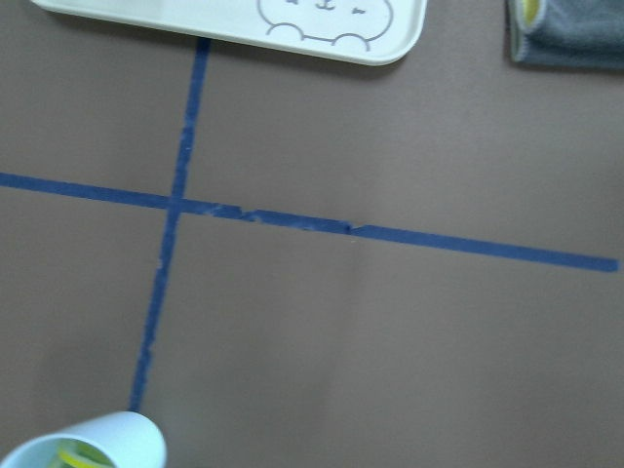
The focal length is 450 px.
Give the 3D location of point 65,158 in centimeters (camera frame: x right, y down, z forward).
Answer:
(-18.2, -5.5, 33.1)

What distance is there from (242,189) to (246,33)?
118 mm

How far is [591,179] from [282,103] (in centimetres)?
23.3

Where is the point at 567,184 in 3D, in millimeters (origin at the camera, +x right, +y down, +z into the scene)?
(185, -35, 327)

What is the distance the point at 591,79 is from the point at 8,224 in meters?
0.442

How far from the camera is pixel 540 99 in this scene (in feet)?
1.093

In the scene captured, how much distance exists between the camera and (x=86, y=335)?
1.045 ft

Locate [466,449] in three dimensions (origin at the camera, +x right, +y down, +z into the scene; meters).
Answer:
(0.105, 0.149, 0.309)

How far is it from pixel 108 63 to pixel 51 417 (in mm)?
259

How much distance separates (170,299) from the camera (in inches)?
12.62

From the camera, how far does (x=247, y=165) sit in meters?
0.330

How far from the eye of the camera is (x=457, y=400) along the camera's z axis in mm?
312

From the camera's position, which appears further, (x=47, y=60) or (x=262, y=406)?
(x=47, y=60)

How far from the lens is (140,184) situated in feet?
1.079

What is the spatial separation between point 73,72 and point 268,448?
0.309 m

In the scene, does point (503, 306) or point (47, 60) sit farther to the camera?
point (47, 60)

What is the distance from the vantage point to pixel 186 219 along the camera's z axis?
32.6 centimetres

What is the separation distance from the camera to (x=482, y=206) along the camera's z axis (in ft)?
1.069

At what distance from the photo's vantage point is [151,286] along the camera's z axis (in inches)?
12.66

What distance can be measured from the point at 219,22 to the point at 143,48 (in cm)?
6.1
